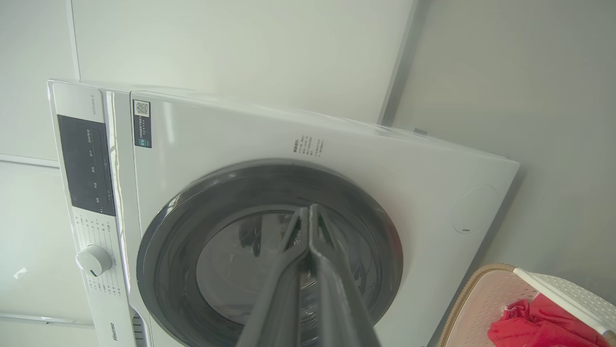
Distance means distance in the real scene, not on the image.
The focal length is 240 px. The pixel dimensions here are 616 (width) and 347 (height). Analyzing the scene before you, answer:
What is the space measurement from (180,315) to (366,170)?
1.329ft

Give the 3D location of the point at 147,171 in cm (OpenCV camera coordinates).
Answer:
(-22.6, -2.9, 33.1)

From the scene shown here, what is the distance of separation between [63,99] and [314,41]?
0.713 m

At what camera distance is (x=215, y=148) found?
33.5 centimetres

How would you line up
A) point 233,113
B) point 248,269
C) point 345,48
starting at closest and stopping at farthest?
point 233,113
point 248,269
point 345,48

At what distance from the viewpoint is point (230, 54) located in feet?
2.532

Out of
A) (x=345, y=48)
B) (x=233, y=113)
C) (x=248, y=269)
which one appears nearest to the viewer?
(x=233, y=113)

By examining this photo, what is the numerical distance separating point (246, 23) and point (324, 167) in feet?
2.181

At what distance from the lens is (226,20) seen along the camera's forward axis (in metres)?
0.733

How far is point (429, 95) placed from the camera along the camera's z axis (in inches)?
30.67

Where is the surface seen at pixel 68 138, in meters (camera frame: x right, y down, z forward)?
(-0.330, -0.074, 0.315)

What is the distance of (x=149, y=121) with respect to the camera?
0.306 meters

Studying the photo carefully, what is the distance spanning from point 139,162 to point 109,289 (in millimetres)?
273

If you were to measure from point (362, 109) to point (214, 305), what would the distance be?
0.802 metres

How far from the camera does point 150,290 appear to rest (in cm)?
37.4

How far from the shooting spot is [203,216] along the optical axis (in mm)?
357

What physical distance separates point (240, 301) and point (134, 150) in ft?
1.157

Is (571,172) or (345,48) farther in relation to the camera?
(345,48)

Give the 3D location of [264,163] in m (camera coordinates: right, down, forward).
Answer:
(-0.062, -0.041, 0.336)

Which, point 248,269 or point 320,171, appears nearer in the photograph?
point 320,171

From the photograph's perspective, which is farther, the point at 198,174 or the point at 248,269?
the point at 248,269

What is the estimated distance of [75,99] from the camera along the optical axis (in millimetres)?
297

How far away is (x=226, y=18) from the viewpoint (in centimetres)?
73.1
